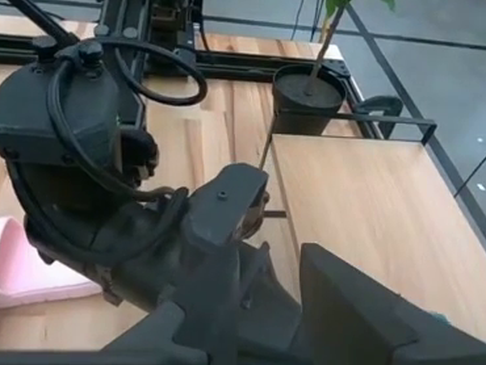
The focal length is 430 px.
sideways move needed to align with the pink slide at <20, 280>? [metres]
Left: 0.240 m.
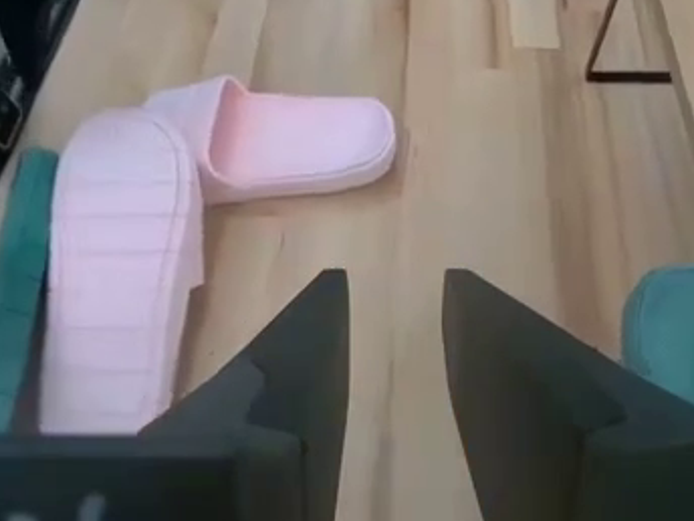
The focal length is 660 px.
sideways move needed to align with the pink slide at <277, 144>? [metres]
Left: 0.061 m.
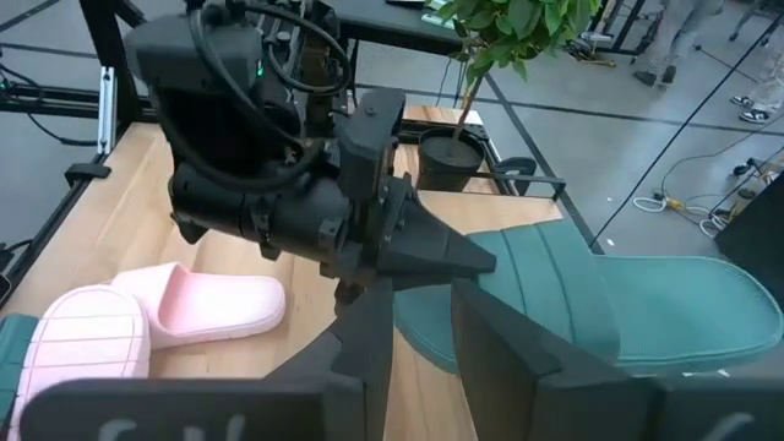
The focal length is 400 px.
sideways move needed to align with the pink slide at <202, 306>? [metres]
Left: 0.235 m.
